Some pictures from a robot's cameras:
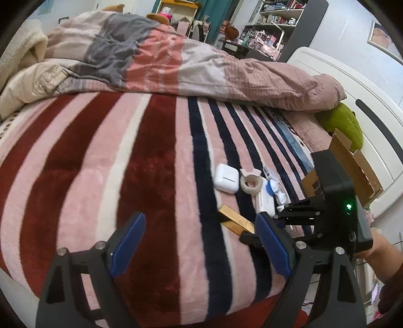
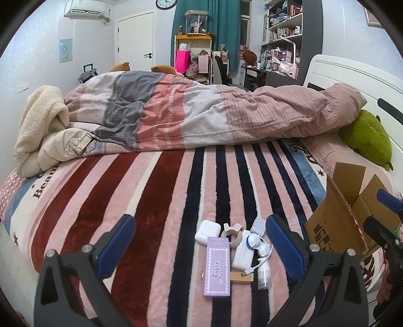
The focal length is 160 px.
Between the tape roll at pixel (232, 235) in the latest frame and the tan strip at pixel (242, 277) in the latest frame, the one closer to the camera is the tan strip.
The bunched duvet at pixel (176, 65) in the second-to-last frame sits 378 mm from the camera.
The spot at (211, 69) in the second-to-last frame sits 413 mm from the camera.
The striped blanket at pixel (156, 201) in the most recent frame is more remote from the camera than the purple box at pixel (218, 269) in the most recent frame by 144 mm.
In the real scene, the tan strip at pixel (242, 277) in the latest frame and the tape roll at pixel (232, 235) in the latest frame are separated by 93 mm, point to point.
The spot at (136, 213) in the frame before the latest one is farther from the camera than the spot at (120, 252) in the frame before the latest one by 37 mm.
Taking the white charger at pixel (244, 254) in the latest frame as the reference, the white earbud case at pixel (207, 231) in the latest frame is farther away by 37 mm.
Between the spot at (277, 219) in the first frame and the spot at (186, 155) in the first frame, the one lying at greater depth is the spot at (186, 155) in the first frame.
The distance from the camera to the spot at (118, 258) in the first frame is 63 mm.
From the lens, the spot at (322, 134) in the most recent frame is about 521 mm away.
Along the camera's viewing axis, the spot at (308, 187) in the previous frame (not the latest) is 317 mm out.
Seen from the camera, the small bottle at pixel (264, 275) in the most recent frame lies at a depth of 203 mm.
